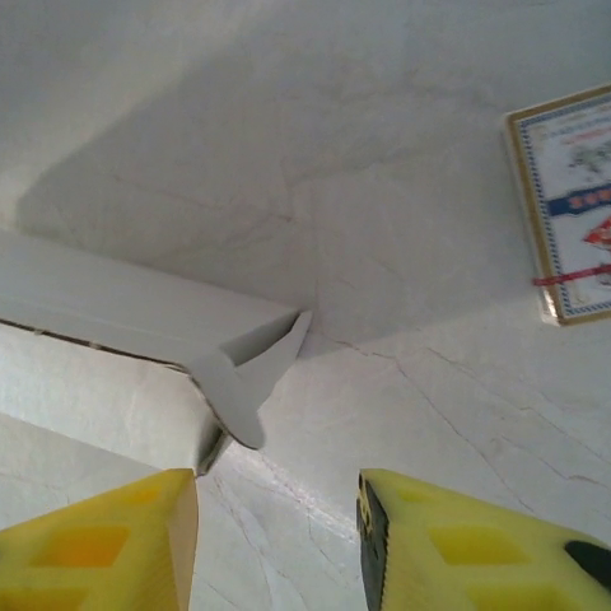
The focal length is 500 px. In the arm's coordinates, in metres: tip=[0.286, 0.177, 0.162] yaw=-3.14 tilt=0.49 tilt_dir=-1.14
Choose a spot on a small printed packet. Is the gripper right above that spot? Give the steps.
Small printed packet: pixel (605, 210)
Spot straight below the gripper: (342, 376)
Error right in the image ≈ 0.103 m
Error up in the image ≈ 0.070 m
Image right, in the arm's axes = (cos(yaw), sin(yaw)) = (cos(-3.14), sin(-3.14)) = (-1.000, -0.002)
Image up, in the arm's axes = (-sin(yaw), cos(yaw)) = (0.002, -1.000)
Move = error right · image right + error up · image up = 0.103 · (-1.000, -0.002) + 0.070 · (0.002, -1.000) = (-0.103, -0.070) m
Goal = tip + move = (0.286, 0.177) + (-0.103, -0.070) = (0.183, 0.107) m
Distance to move = √((-0.103)² + (-0.070)²) = 0.125 m
Lined up (within 0.02 m)? 0.125 ≥ 0.02, so no
